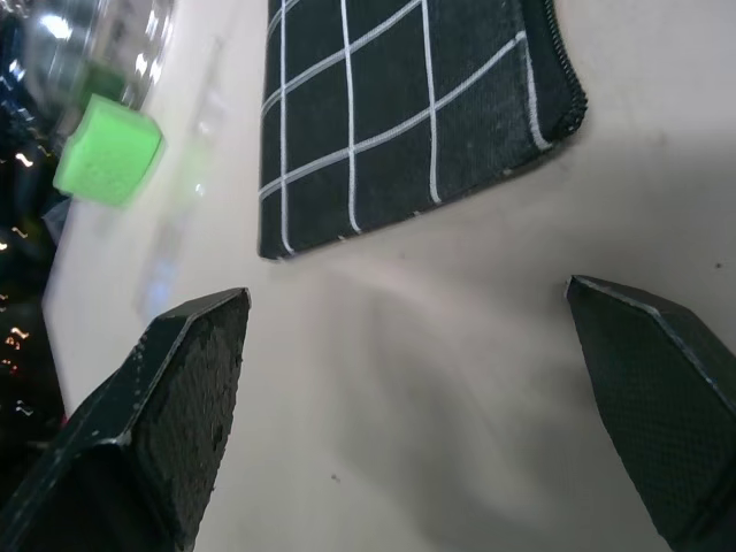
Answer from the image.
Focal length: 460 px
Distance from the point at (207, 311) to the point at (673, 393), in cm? around 7.4 centimeters
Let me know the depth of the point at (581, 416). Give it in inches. around 3.6 inches
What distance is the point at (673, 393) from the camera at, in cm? around 6.6 centimeters
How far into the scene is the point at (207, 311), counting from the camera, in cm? around 7.7 centimeters
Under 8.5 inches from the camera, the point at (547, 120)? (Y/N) Y
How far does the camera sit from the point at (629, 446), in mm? around 76 millimeters
